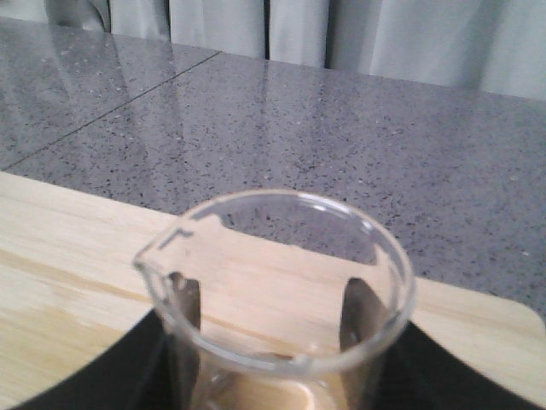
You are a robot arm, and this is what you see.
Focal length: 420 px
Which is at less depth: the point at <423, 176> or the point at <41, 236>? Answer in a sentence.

I'd say the point at <41, 236>.

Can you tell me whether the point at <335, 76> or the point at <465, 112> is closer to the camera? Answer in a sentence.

The point at <465, 112> is in front.

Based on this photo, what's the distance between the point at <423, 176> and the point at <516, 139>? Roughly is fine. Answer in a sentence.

That's roughly 110 mm.

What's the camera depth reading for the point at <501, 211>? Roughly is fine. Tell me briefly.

239 mm or so.

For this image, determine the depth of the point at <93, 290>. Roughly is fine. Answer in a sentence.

It's 147 mm away.

